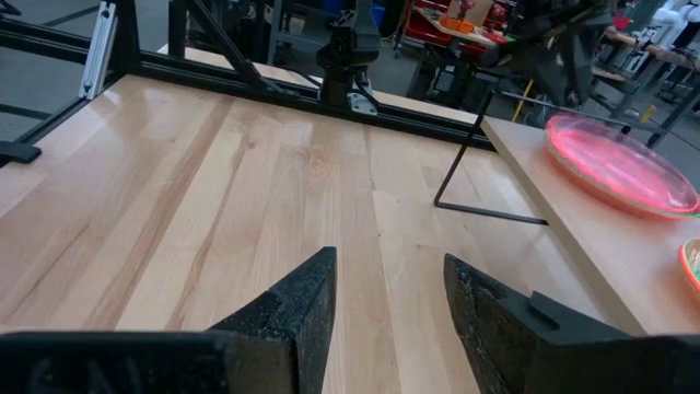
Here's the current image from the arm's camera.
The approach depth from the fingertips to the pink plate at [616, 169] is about 10 inches.
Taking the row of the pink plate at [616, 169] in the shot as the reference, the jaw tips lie below it.
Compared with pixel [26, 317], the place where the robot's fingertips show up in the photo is higher.
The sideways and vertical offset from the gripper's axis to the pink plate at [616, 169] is 11 inches to the right and 2 inches down.
